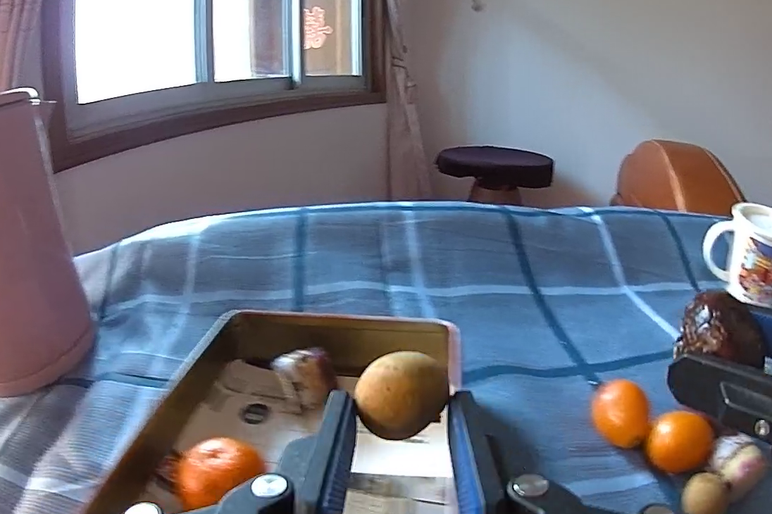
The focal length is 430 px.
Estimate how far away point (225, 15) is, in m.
1.233
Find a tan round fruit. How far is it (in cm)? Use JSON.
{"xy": [403, 390], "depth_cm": 11.1}
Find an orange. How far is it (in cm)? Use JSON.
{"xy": [622, 415], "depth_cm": 21.1}
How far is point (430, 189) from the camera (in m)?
2.514
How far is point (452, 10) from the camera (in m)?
2.137
